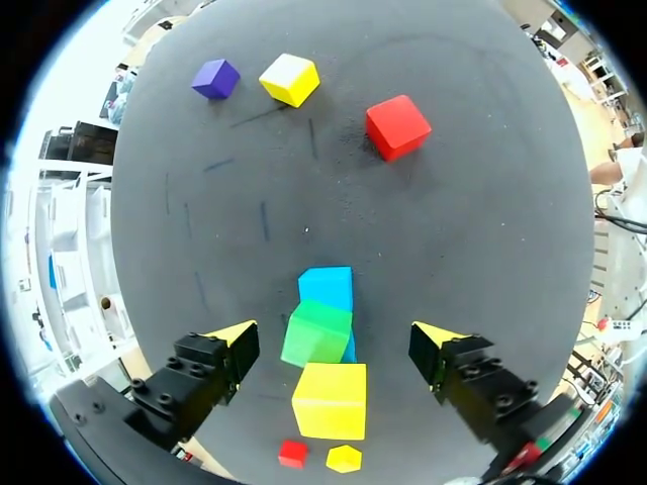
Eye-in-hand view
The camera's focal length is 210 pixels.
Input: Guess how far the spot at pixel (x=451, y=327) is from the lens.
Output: 143 millimetres
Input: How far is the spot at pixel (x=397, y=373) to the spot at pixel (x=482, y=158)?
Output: 191 millimetres
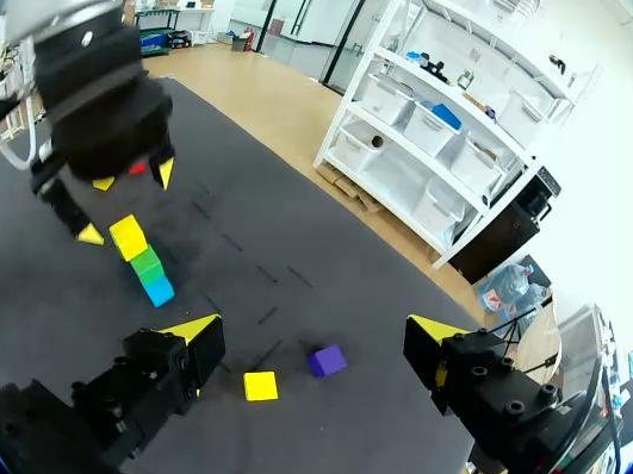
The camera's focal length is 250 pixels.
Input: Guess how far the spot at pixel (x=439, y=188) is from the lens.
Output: 1477 millimetres
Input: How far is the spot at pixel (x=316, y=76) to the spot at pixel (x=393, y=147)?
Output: 2003 millimetres
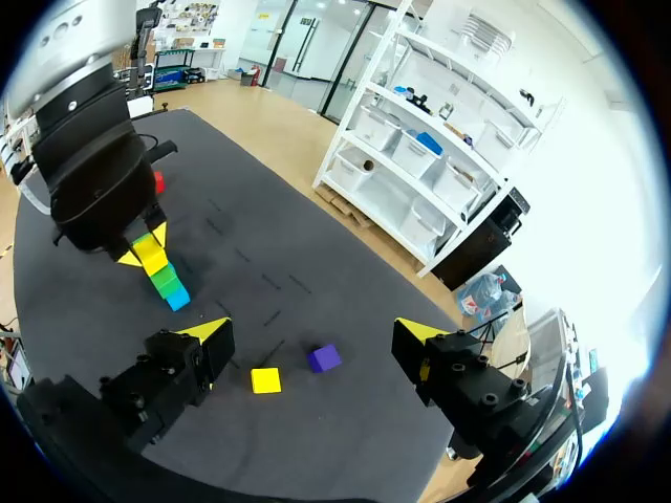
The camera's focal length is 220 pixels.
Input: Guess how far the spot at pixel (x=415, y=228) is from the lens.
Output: 1445 millimetres
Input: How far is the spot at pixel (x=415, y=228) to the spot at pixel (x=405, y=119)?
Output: 856 millimetres
